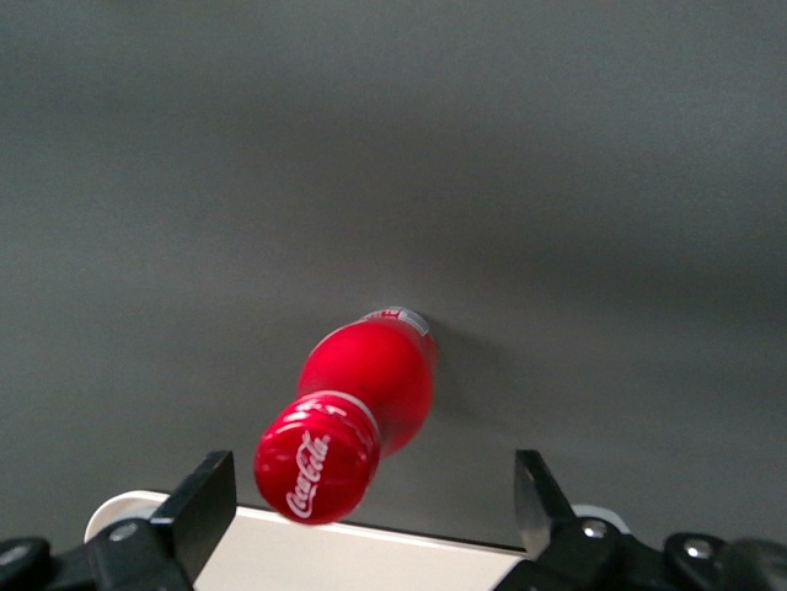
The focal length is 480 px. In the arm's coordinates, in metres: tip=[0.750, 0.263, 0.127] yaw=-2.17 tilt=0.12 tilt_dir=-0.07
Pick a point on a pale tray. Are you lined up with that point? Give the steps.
Pale tray: at (369, 554)
Going straight down, the gripper lands at: (369, 459)
Error right in the image ≈ -0.021 m
Error up in the image ≈ -0.113 m
Image right, in the arm's axes = (cos(yaw), sin(yaw)) = (cos(-2.17), sin(-2.17)) = (-0.564, -0.826)
Image up, in the arm's axes = (-sin(yaw), cos(yaw)) = (0.826, -0.564)
Move = error right · image right + error up · image up = -0.021 · (-0.564, -0.826) + (-0.113) · (0.826, -0.564) = (-0.081, 0.081) m
Goal = tip + move = (0.750, 0.263) + (-0.081, 0.081) = (0.669, 0.344) m
Length of the move = √((-0.081)² + 0.081²) = 0.115 m
Lined up (within 0.02 m)? 0.115 ≥ 0.02, so no
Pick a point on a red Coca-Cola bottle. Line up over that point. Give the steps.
Red Coca-Cola bottle: at (369, 406)
Going straight down, the gripper lands at: (369, 459)
Error right in the image ≈ 0.004 m
Error up in the image ≈ 0.024 m
Image right, in the arm's axes = (cos(yaw), sin(yaw)) = (cos(-2.17), sin(-2.17)) = (-0.564, -0.826)
Image up, in the arm's axes = (-sin(yaw), cos(yaw)) = (0.826, -0.564)
Move = error right · image right + error up · image up = 0.004 · (-0.564, -0.826) + 0.024 · (0.826, -0.564) = (0.018, -0.017) m
Goal = tip + move = (0.750, 0.263) + (0.018, -0.017) = (0.768, 0.246) m
Length of the move = √(0.018² + (-0.017)²) = 0.025 m
Lined up before the move (within 0.02 m)? 0.025 ≥ 0.02, so no
